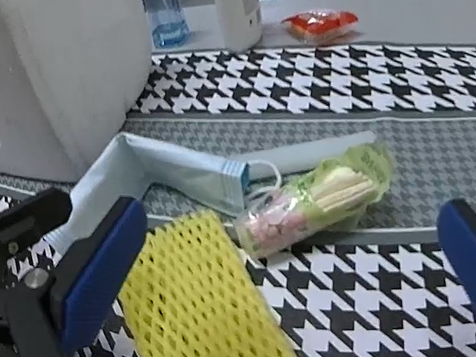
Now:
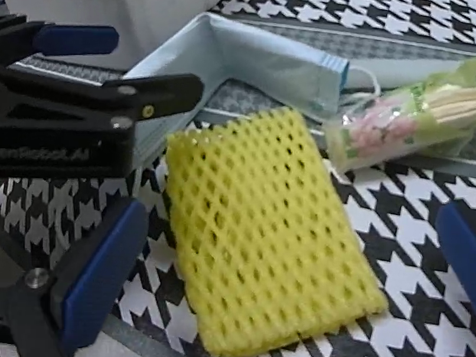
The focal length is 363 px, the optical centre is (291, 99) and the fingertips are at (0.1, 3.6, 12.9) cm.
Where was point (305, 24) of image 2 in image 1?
[215, 116]
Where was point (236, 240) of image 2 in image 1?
[177, 328]
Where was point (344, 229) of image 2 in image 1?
[260, 309]
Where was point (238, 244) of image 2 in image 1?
[179, 332]
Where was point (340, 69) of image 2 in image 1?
[239, 174]
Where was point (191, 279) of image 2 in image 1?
out of view
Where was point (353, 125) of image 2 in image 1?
[253, 225]
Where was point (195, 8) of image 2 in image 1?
[116, 114]
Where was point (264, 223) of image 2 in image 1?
[196, 313]
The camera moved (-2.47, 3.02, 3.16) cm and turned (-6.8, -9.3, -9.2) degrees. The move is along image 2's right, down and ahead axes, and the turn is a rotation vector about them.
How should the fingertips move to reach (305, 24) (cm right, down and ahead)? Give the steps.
Match in image 1: (215, 116)
Lens distortion: small
Without the rotation = (215, 116) rotated by (6.8, 9.3, 9.2) degrees = (276, 66)
Disparity in y = 66 − 24 = 42 px
Pixels from centre = 66 − 99 = -33 px
Depth = (focal length × move down − pixels from centre × move ahead) / disparity = (363 × 3.02 − (-33) × 3.16) / 42 = (1096.26 − (-104.28)) / 42 = 1200.54 / 42 = 28.6 cm
Right of the camera = (x − centre x) × depth / focal length = (305 − 291) × 28.6 / 363 = 1.1 cm
Down from the camera = (y − centre y) × depth / focal length = (24 − 99) × 28.6 / 363 = -5.9 cm
From the fingertips = (right, down, depth) − fingertips = (1.1, -5.9, 28.6) − (0.1, 3.6, 12.9) = (1.0, -9.5, 15.7) cm
Would closing now pinch that exact spot? no
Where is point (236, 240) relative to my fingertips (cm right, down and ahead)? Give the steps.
Match in image 1: (177, 328)
Lens distortion: too large to triangulate
Depth ≈ 13.3 cm
Right of the camera ≈ -2.1 cm
Down from the camera ≈ 5.5 cm
From the fingertips = (right, down, depth) − fingertips = (-2.1, 5.5, 13.3) − (0.1, 3.6, 12.9) = (-2.2, 1.9, 0.4) cm
Would closing now pinch that exact spot? no
